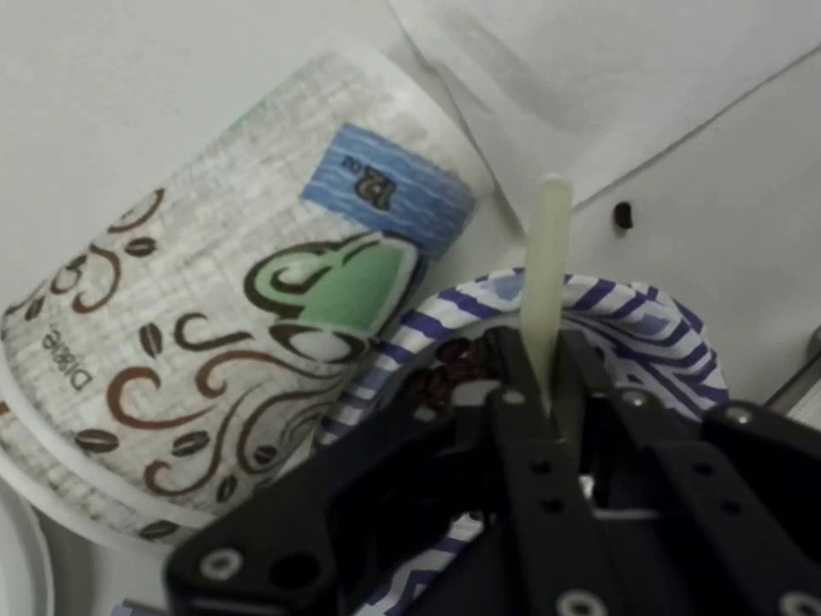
1. What is the length of the patterned paper cup near (x=238, y=317) at its widest or tallest, whichever is longer in meters?
0.115
2. What's the camera's distance to the bowl near (x=669, y=346) in meters?
0.206
3. Do you know how wide the patterned paper cup near (x=238, y=317) is in meters?
0.067
4. Which is closer: the white sheet near (x=613, y=77), the patterned paper cup near (x=238, y=317)?
patterned paper cup
